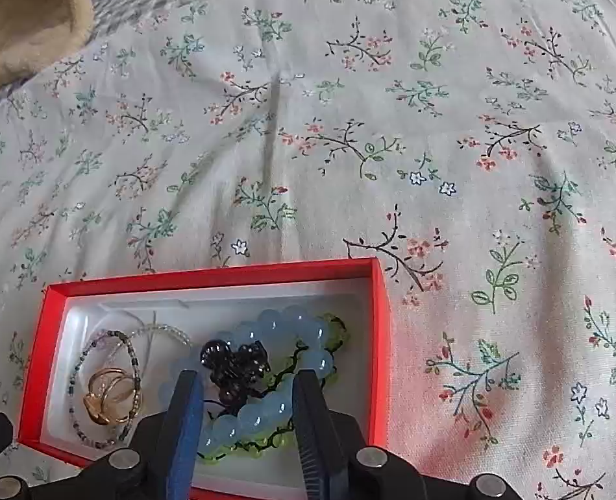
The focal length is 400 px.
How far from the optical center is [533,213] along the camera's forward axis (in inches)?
7.67

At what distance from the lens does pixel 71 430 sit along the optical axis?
166mm

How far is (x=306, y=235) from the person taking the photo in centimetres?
22.0

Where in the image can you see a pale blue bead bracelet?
[280,327]

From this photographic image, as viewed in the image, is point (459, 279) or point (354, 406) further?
point (459, 279)

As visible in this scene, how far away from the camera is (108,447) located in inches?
6.11

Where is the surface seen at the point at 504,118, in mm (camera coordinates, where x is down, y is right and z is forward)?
(-88, 131, 232)

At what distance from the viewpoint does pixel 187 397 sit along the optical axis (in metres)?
0.098

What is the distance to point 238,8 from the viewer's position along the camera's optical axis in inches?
12.65

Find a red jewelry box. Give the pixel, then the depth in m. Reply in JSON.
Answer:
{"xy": [382, 336], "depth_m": 0.138}

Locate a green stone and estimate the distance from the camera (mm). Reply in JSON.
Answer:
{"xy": [335, 333], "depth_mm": 148}

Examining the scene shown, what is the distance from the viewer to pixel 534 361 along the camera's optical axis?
0.527ft

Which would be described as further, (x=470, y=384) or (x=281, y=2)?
(x=281, y=2)

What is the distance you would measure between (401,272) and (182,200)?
0.155m

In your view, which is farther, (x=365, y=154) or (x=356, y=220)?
(x=365, y=154)

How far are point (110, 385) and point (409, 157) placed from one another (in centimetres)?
20.2

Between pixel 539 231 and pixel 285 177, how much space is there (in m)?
0.152

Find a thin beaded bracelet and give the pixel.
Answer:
[80, 375]

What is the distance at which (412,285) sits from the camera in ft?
0.641

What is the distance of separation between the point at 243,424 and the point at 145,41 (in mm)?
370

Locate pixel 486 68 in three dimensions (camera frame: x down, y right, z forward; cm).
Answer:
(-14.5, 14.6, 27.3)
